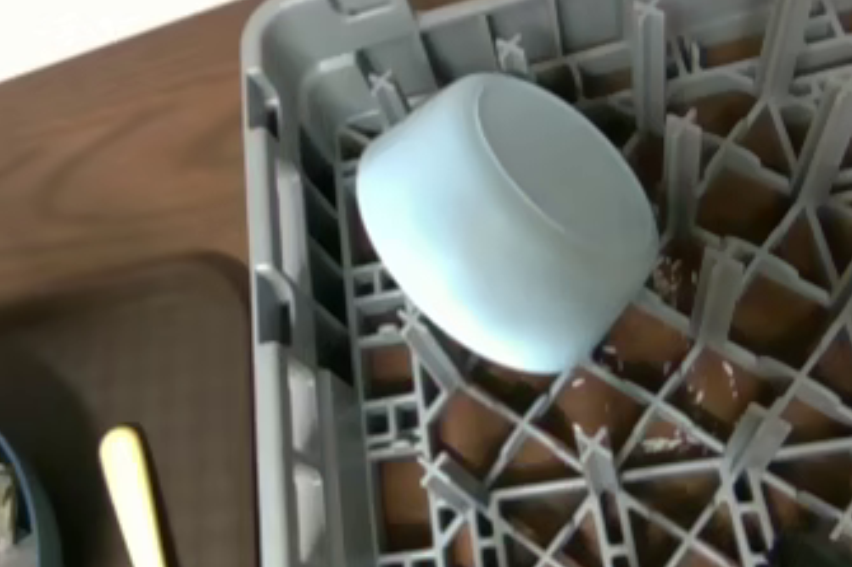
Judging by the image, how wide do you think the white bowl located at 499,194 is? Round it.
0.10m
